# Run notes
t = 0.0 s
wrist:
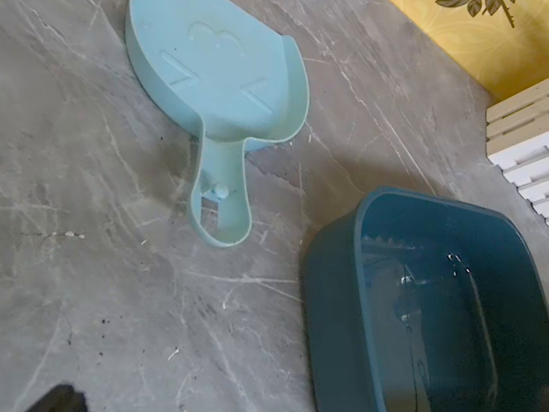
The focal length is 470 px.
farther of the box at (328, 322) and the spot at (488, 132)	The spot at (488, 132)
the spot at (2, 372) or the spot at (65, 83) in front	The spot at (2, 372)
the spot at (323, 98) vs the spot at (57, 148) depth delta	6.3 in
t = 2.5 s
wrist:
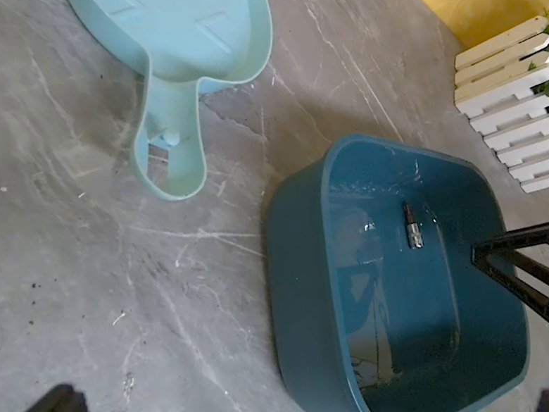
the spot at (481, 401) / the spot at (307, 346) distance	5.6 in
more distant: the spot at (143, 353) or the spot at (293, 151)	The spot at (293, 151)
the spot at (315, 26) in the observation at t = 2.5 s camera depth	15.9 in
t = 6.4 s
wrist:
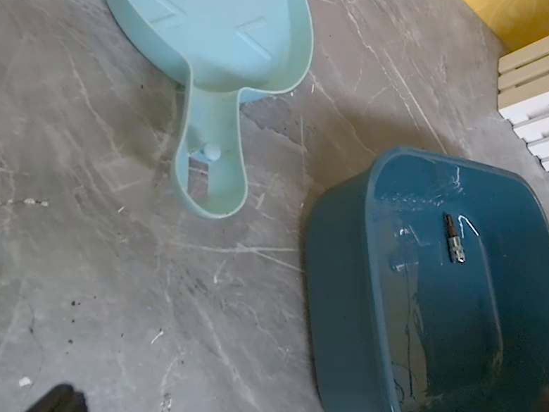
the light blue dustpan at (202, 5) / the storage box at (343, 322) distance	7.6 in
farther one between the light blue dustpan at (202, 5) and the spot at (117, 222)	The light blue dustpan at (202, 5)
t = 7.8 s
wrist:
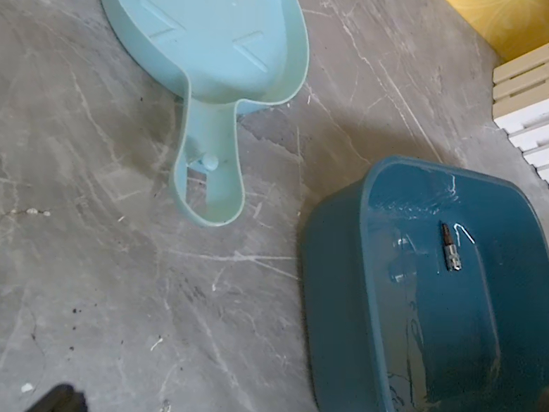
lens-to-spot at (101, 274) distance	8.9 in
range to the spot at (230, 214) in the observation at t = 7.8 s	8.8 in
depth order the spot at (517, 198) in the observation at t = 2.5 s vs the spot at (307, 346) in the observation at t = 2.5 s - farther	The spot at (517, 198) in the observation at t = 2.5 s
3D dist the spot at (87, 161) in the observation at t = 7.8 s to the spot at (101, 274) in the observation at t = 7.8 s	2.0 in
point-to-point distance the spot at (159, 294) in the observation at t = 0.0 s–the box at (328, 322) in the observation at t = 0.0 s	4.1 in
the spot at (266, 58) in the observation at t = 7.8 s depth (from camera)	12.7 in
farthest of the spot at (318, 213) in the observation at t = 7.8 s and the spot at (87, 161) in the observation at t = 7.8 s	The spot at (318, 213) in the observation at t = 7.8 s
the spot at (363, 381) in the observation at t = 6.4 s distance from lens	9.7 in
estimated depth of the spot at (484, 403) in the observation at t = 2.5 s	12.7 in
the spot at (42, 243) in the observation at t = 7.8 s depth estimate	8.4 in
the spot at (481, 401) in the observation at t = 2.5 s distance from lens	12.7 in
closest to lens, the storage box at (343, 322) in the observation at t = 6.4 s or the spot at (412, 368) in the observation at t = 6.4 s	The storage box at (343, 322) in the observation at t = 6.4 s
